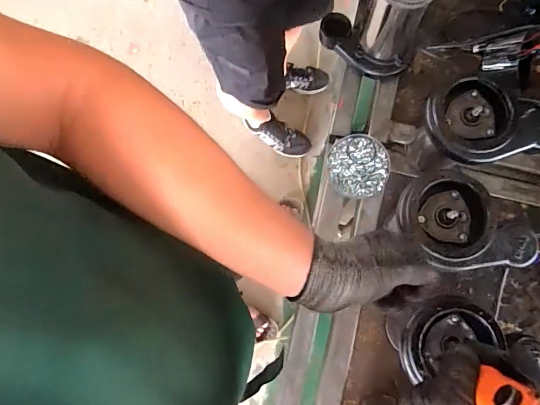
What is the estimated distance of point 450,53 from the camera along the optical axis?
0.68 meters

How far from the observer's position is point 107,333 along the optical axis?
0.26 m

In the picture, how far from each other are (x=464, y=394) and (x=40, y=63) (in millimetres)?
393

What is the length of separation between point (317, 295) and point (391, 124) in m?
0.43

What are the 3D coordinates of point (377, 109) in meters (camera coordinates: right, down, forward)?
(0.191, -0.164, 0.687)

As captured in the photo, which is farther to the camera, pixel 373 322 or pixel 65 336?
pixel 373 322

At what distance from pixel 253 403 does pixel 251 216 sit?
1205 millimetres

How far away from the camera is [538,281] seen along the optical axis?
0.63m

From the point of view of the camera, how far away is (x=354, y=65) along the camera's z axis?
693 millimetres

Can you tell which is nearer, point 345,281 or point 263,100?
point 345,281

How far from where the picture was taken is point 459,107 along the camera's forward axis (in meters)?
0.52

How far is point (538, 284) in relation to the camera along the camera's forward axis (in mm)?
625

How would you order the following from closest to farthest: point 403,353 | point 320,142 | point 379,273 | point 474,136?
1. point 379,273
2. point 403,353
3. point 474,136
4. point 320,142

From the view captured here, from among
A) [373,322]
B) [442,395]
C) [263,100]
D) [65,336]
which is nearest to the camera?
[65,336]

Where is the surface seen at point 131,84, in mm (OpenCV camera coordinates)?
(-107, -92, 316)

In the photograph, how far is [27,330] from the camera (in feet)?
0.69

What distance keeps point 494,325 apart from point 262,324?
100.9 cm

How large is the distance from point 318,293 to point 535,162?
527mm

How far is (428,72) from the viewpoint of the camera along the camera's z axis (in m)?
0.70

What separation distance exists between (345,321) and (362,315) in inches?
1.21

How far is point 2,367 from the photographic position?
0.20 metres

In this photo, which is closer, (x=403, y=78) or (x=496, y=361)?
(x=496, y=361)

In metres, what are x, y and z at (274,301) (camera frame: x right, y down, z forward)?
(0.020, 0.357, 1.432)
